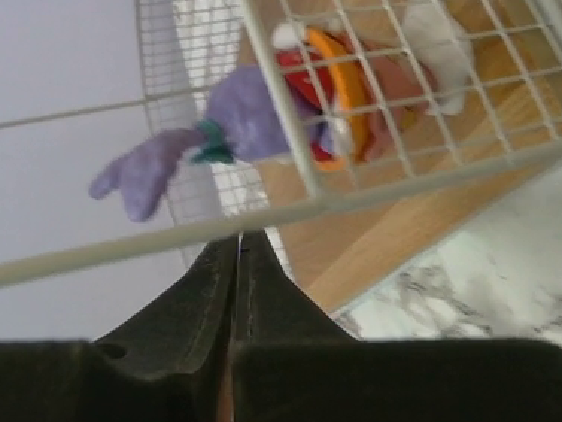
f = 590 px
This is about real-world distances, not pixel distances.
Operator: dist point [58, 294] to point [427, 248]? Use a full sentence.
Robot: The estimated distance from point [427, 248] to point [58, 294] is 0.55 metres.
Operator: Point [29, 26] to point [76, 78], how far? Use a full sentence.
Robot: The distance from point [29, 26] to point [76, 78] is 0.08 metres.
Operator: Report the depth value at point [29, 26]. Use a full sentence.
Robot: In camera coordinates, point [29, 26] has a depth of 0.68 metres.
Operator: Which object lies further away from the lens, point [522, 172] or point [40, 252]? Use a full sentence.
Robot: Of point [522, 172] and point [40, 252], the one sitting further away is point [40, 252].
